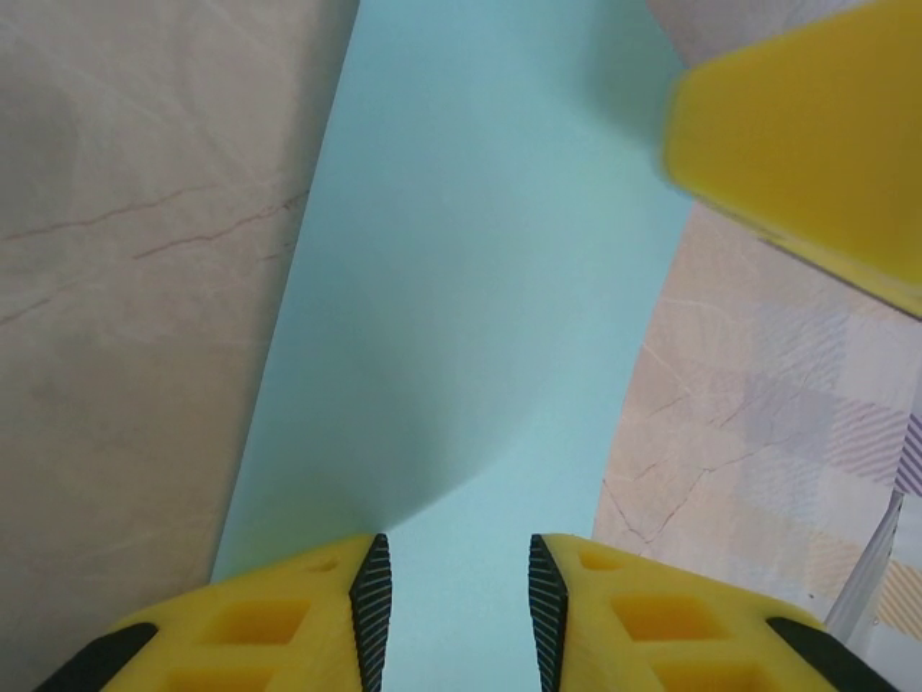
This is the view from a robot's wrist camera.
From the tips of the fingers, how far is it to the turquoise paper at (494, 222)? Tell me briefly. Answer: The Euclidean distance from the gripper fingertips to the turquoise paper at (494, 222) is 5.6cm.
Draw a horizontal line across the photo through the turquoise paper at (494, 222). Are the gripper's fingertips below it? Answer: Yes.
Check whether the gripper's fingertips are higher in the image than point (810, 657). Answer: Yes.
